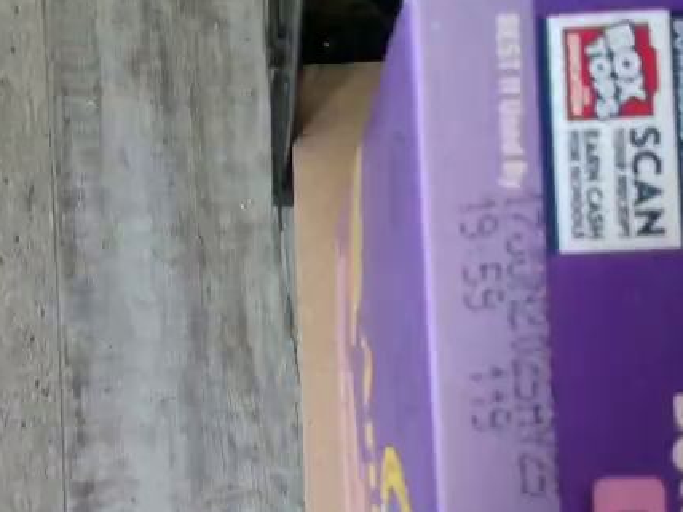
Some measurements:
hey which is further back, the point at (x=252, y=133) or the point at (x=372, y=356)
the point at (x=252, y=133)
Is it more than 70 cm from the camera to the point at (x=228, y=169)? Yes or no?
no
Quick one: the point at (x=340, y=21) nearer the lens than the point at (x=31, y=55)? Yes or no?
yes
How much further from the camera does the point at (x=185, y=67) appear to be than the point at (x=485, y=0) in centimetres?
27.7 cm
